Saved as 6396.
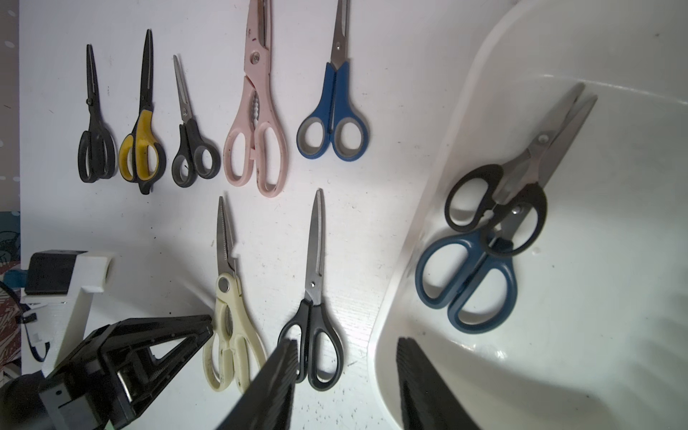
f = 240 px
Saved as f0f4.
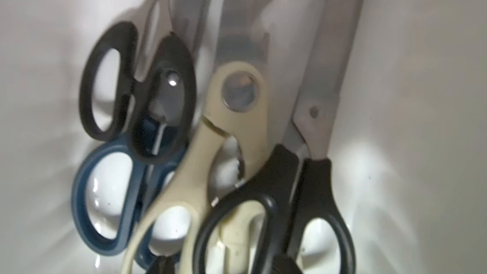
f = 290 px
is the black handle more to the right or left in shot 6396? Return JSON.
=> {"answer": "right"}
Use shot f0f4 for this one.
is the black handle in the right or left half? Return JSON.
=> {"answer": "left"}
